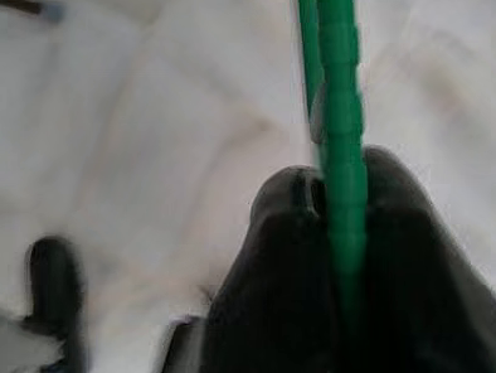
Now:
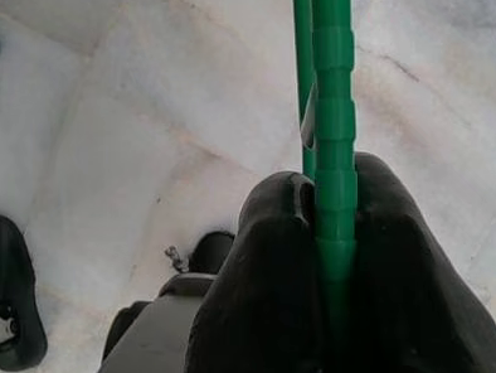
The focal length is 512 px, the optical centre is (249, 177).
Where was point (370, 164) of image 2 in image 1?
on the gripper
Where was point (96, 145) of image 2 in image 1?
[152, 113]
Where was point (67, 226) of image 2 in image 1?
[121, 191]
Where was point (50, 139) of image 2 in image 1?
[108, 105]
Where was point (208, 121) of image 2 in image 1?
[264, 92]
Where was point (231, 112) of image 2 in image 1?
[286, 84]
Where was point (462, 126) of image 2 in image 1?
out of view
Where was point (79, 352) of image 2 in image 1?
[128, 318]
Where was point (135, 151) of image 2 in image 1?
[191, 120]
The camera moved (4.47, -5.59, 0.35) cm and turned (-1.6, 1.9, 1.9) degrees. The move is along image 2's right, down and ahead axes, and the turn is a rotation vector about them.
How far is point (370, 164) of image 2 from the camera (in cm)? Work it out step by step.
In image 1: it moves with the camera, so can't triangulate
Estimated depth ≈ 8.5 cm
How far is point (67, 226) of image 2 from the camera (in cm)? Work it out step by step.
In image 1: (121, 191)
Lens distortion: small
With the camera's turn undone = (121, 191) rotated by (1.6, -1.9, -1.9) degrees = (103, 181)
Parallax in y = 181 - 226 = -45 px
Pixels from centre = 181 - 177 = 4 px
Depth = (focal length × move down - pixels from centre × move ahead) / parallax = (512 × (-5.59) - 4 × 0.35) / (-45) = (-2862.08 - 1.4) / (-45) = -2863.48 / (-45) = 63.6 cm
